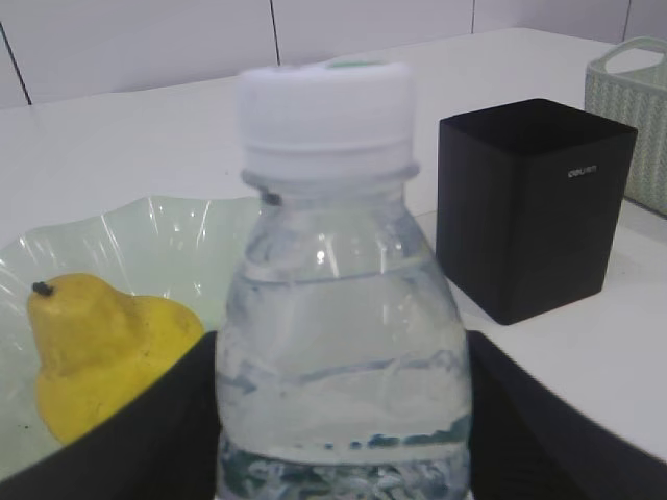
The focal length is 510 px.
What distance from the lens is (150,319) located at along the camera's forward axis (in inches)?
8.63

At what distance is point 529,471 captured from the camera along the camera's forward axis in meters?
0.081

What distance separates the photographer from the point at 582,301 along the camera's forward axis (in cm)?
30.6

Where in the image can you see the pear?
[94, 349]

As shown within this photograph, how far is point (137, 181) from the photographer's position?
0.511m

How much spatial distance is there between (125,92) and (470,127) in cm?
72.7

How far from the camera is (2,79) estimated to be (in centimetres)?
78.4

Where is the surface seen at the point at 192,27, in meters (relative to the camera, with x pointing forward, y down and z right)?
(0.833, -0.333, -0.228)

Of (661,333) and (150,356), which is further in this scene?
(661,333)

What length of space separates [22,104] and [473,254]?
796 mm

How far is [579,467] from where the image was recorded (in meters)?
0.068

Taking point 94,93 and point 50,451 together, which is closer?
point 50,451

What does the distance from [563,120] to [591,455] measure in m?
0.244

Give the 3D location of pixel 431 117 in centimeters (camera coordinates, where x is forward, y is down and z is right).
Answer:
(60.6, -13.8, 11.6)

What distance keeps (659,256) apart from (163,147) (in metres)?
0.497

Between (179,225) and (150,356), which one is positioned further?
(179,225)

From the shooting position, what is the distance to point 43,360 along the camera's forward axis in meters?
0.207

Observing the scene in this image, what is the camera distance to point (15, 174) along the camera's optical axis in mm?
554
